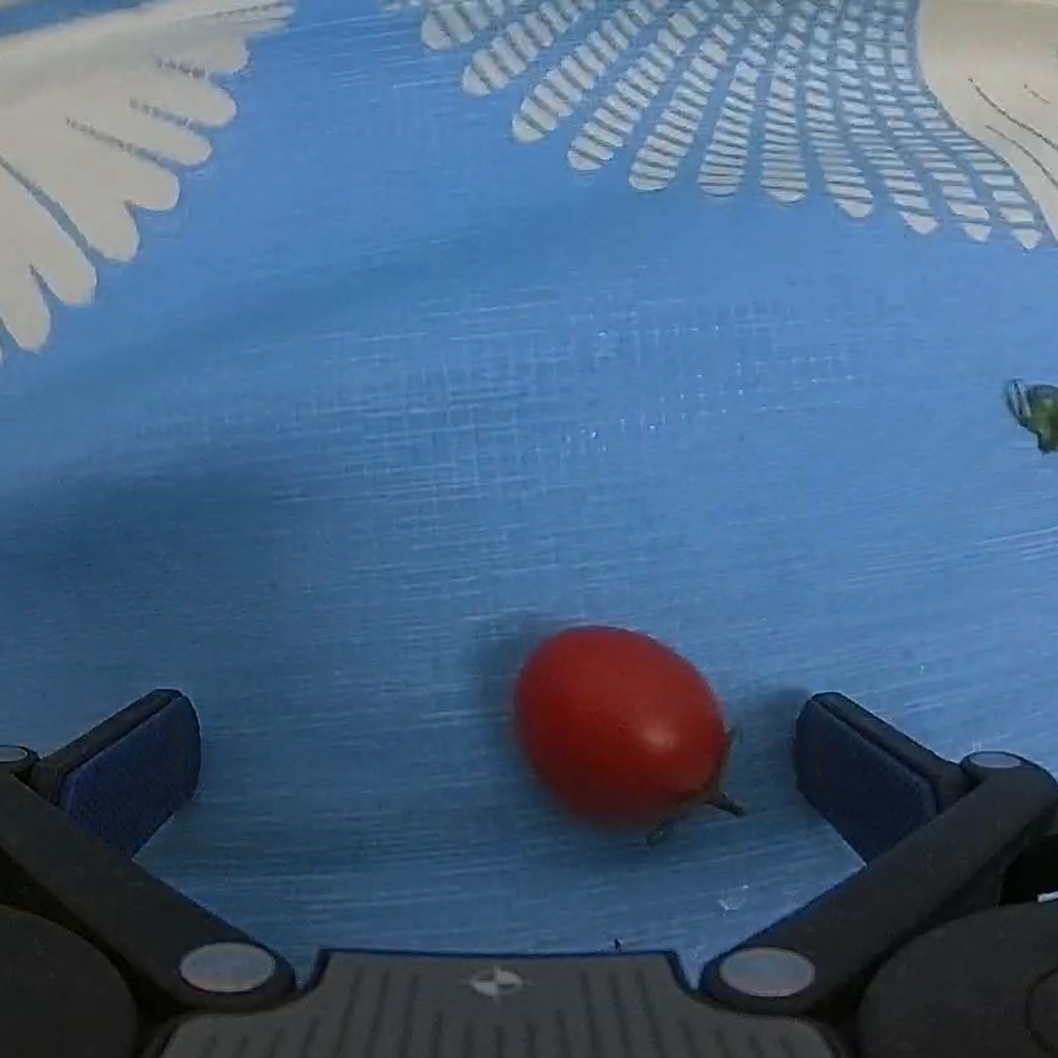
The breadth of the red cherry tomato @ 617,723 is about 32 millimetres.
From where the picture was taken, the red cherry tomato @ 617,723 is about 128 millimetres away.
